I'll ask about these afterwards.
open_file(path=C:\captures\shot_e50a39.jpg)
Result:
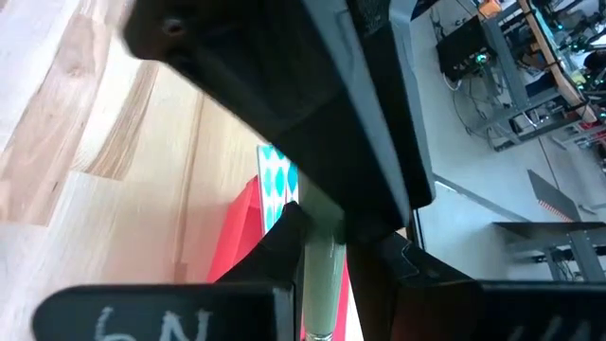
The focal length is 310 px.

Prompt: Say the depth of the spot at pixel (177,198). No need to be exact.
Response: 0.30 meters.

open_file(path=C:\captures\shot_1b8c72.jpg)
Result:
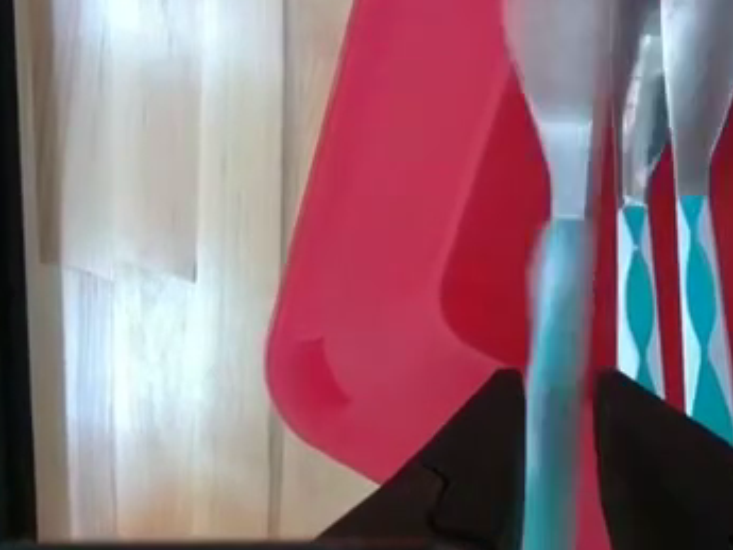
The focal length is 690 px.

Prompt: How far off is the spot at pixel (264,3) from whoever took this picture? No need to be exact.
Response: 0.23 meters.

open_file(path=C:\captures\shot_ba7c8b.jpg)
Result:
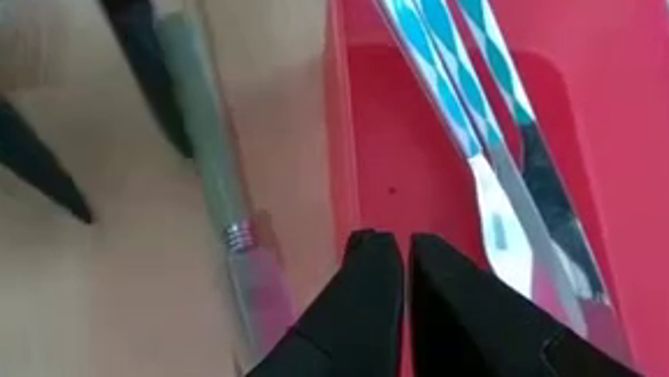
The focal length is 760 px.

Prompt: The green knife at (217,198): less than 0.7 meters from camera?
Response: Yes.

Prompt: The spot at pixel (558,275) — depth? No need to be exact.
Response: 0.26 meters.

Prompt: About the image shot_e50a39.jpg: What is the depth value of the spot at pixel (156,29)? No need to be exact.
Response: 0.07 meters.

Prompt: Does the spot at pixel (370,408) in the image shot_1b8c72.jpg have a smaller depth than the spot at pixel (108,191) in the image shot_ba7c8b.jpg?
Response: Yes.

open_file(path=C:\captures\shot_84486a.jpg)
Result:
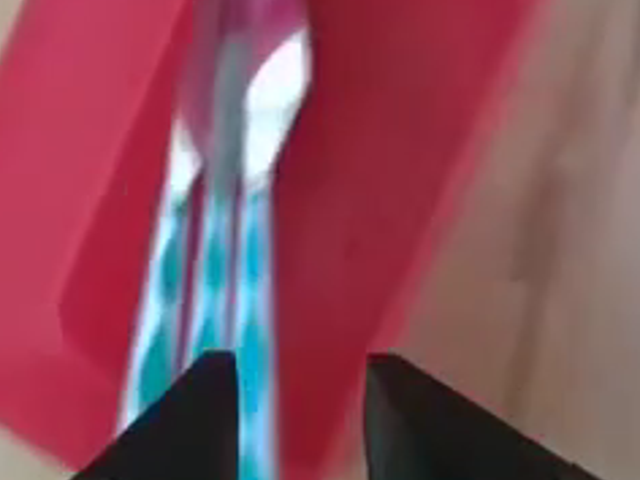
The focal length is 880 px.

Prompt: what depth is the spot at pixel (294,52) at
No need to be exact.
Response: 0.26 meters.

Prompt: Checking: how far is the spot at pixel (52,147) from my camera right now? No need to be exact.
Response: 0.26 meters.

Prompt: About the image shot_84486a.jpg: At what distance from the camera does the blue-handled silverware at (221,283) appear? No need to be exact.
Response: 0.23 meters.

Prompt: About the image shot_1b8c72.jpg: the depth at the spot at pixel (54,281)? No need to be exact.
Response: 0.31 meters.

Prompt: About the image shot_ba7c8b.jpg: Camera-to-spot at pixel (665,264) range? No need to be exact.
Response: 0.27 meters.

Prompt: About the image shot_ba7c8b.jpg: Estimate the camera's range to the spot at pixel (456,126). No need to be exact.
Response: 0.26 meters.

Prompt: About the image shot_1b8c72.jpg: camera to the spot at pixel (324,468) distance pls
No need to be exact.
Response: 0.26 meters.

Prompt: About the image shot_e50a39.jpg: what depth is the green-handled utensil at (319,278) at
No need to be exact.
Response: 0.11 meters.

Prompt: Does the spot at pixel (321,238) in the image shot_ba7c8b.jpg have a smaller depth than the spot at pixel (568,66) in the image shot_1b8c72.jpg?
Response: No.

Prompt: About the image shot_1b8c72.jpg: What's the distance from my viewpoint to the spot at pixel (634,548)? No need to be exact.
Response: 0.08 meters.

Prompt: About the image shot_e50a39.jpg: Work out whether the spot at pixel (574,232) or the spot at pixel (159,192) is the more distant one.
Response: The spot at pixel (574,232).

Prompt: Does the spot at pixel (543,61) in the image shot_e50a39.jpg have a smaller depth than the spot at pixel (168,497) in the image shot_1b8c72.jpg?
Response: No.

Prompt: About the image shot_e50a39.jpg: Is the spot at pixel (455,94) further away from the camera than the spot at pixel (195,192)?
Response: Yes.

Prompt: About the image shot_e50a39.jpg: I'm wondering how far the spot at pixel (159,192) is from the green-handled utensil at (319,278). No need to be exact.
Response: 0.23 meters.

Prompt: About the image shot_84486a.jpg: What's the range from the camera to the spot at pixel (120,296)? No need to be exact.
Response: 0.29 meters.

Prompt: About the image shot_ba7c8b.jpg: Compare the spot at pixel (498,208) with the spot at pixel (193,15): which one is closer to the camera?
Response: The spot at pixel (498,208).

